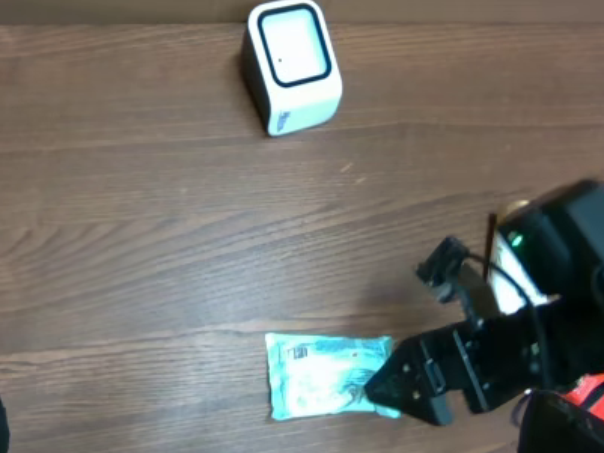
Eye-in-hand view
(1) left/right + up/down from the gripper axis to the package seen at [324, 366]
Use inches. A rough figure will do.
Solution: right: 3in; down: 10in
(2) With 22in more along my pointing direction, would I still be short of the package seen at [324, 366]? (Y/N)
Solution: N
